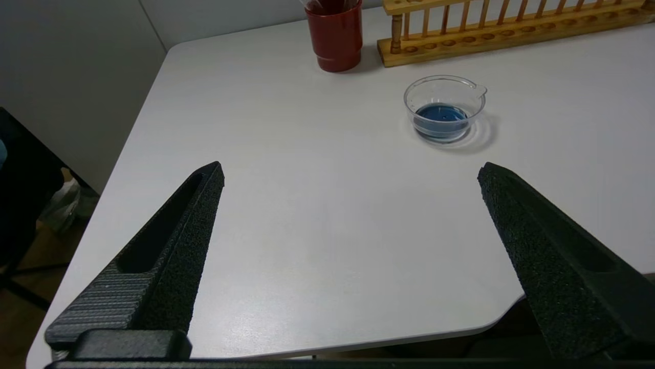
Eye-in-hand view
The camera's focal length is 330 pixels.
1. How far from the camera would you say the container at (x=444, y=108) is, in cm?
40.9 centimetres
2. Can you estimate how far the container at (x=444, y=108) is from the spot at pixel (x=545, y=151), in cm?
12.0 centimetres
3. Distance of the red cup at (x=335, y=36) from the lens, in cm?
46.6 centimetres
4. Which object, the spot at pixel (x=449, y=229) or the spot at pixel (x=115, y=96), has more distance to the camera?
the spot at pixel (x=115, y=96)
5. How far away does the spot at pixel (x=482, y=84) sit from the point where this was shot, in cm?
43.3 centimetres
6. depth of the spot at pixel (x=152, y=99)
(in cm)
53.5 centimetres
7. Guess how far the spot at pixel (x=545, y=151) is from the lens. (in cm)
34.7 centimetres
